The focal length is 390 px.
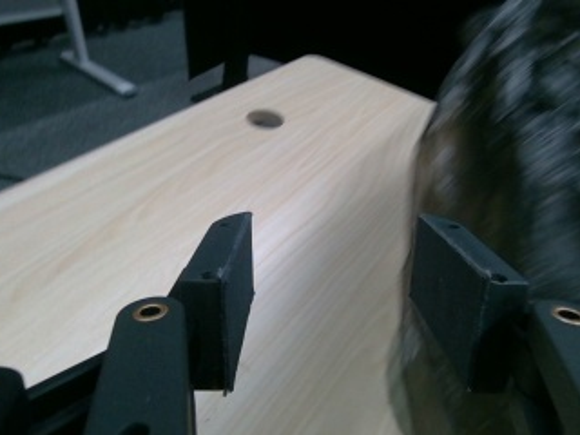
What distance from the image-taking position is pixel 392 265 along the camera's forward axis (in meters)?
0.36

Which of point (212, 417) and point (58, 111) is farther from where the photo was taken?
point (58, 111)

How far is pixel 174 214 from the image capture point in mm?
375

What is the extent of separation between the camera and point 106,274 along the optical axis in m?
0.32

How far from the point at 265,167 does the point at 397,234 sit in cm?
16.3

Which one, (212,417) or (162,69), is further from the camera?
(162,69)

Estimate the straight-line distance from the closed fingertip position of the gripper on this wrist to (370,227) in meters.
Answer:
0.29

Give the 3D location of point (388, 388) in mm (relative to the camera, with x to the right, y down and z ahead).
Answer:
(71, 122, 278)

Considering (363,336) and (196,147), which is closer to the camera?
(363,336)

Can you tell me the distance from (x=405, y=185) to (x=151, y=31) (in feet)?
7.74

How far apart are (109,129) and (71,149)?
0.18 metres

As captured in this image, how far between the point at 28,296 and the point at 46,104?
168.2 centimetres

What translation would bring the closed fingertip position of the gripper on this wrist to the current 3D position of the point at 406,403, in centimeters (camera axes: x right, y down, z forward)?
(6.9, 12.2, 15.8)

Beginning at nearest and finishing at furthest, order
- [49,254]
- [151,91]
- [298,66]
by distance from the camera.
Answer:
1. [49,254]
2. [298,66]
3. [151,91]

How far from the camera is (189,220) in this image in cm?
37.2

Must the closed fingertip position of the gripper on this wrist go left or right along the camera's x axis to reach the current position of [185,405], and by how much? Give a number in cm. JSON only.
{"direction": "left", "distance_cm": 2.6}

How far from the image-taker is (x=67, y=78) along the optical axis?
1828 millimetres

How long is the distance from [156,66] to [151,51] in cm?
18.7

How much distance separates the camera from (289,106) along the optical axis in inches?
21.99

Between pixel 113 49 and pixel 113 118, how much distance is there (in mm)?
700

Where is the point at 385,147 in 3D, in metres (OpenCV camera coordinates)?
(0.125, -0.091, 0.512)

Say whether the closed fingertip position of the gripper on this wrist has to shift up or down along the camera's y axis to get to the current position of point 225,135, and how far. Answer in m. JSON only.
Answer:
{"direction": "up", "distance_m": 0.108}

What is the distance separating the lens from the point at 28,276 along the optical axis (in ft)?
1.01

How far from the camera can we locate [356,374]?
283mm

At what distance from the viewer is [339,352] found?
0.29 metres

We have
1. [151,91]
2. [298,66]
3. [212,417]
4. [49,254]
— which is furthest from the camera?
[151,91]

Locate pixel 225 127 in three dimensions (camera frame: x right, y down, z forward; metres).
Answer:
(-0.080, -0.112, 0.495)
